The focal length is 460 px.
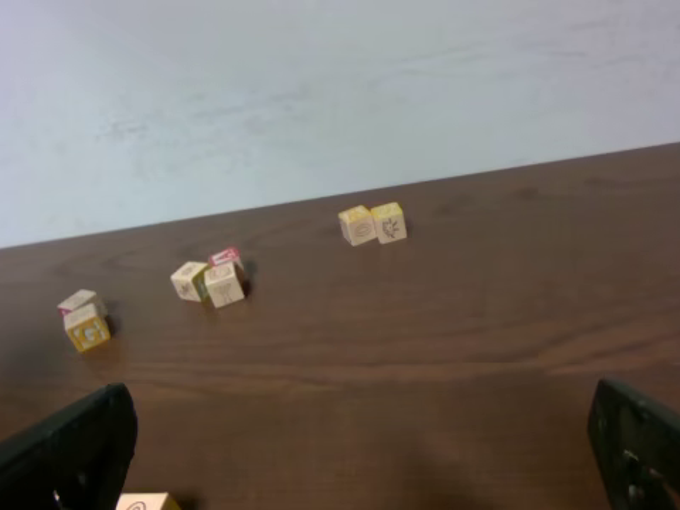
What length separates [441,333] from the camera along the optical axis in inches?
13.83

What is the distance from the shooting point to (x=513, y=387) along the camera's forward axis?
0.292 meters

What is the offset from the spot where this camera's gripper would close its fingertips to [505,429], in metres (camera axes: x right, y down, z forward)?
(0.095, 0.069, 0.174)

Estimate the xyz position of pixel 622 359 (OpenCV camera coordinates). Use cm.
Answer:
(18.2, 6.7, 28.9)

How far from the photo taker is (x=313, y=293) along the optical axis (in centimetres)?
43.7

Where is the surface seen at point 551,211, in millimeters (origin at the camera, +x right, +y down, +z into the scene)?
(216, -44, 460)

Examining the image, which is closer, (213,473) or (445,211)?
(213,473)

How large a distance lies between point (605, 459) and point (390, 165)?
20.39 inches

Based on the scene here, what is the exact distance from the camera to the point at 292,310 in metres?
0.420

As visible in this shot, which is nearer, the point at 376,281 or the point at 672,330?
the point at 672,330

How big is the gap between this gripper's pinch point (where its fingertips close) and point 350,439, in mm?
212

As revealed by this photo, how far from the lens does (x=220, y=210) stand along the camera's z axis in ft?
2.161

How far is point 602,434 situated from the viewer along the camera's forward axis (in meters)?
0.089

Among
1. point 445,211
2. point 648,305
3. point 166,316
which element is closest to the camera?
point 648,305

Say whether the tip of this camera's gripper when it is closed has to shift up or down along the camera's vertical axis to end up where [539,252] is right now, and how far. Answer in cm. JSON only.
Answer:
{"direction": "up", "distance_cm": 3.6}

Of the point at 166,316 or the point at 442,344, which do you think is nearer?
the point at 442,344

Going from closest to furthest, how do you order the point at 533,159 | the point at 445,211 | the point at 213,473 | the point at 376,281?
the point at 213,473 < the point at 376,281 < the point at 445,211 < the point at 533,159

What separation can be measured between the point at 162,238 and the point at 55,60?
0.844 ft

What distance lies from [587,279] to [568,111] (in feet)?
0.816

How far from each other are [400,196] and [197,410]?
346 mm

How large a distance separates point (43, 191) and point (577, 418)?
746 mm

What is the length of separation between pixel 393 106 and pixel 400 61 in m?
0.051

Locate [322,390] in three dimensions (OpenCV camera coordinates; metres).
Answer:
(-0.012, 0.097, 0.331)

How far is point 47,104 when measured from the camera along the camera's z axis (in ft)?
2.027

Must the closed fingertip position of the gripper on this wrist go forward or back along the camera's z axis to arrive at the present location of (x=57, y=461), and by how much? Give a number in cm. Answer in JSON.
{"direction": "back", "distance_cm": 2.1}

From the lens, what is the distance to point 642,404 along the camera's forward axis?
78mm

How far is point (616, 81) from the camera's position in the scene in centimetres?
49.1
